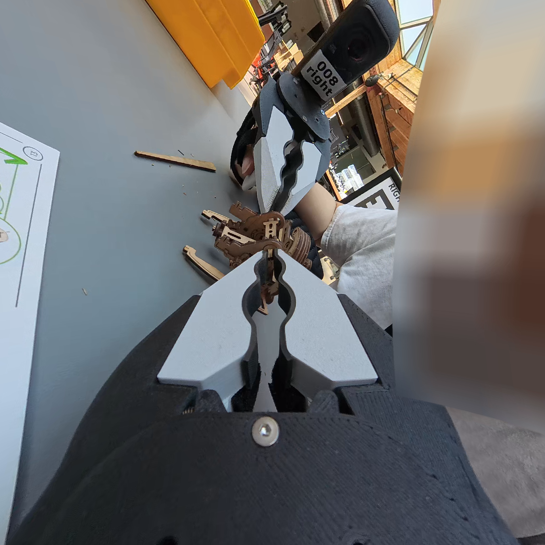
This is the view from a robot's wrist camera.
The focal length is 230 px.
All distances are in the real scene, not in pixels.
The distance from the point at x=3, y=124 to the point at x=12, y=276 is 7 centimetres.
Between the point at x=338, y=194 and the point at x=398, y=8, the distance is 503 centimetres.
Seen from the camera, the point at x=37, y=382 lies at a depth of 8 centimetres.
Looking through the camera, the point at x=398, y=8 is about 459 centimetres away.
